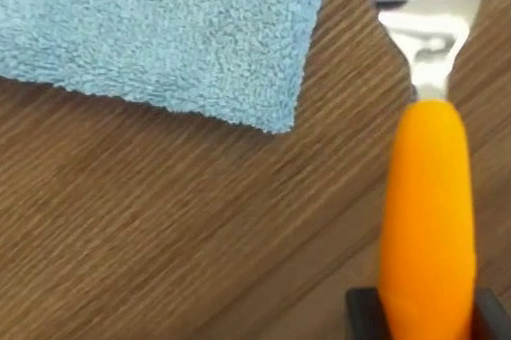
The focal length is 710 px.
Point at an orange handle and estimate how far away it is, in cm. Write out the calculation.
Pixel: (427, 255)
Edge pixels: (379, 279), (474, 281)
Size in the image = √((474 − 379)² + (281 − 279)²) = 95 px
True size ≈ 2.2 cm
Distance from the camera = focal length × true size / size in the image = 710 × 2.2 / 95 = 16.4 cm
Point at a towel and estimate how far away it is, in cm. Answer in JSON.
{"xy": [138, 4], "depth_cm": 28.3}
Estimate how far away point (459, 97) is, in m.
0.356
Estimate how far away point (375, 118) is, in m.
0.347
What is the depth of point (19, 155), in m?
0.308
